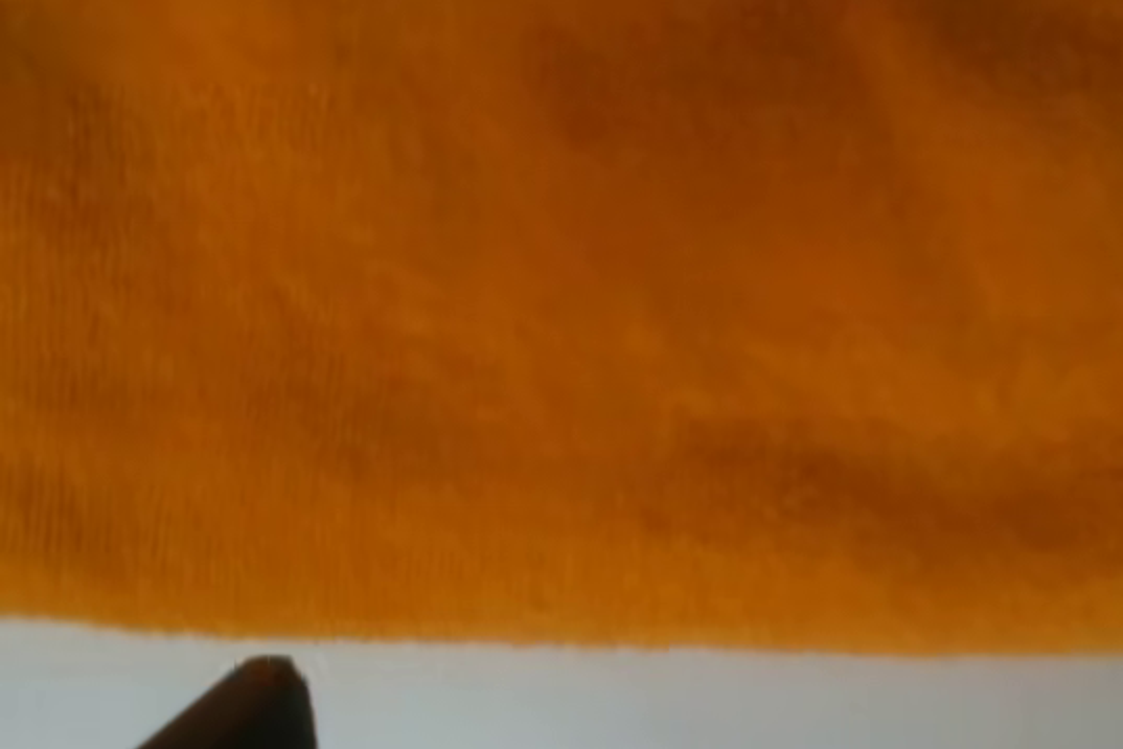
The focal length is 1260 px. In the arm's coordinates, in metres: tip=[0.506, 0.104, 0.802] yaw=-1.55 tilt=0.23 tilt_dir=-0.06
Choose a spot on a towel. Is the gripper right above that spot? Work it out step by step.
Towel: pixel (670, 260)
Spot straight below the gripper: (695, 544)
Gap right in the picture: about -0.002 m
Gap up in the picture: about 0.039 m
Picture right, in the arm's axes = (cos(yaw), sin(yaw)) = (cos(-1.55), sin(-1.55)) = (0.021, -1.000)
Picture up, in the arm's axes = (-sin(yaw), cos(yaw)) = (1.000, 0.021)
Move = gap right * picture right + gap up * picture up = -0.002 * (0.021, -1.000) + 0.039 * (1.000, 0.021) = (0.039, 0.003) m
Goal = tip + move = (0.506, 0.104) + (0.039, 0.003) = (0.545, 0.107) m
Length of the move = sqrt(0.039^2 + 0.003^2) = 0.039 m
Lined up (within 0.02 m)? 0.039 >= 0.02, so no
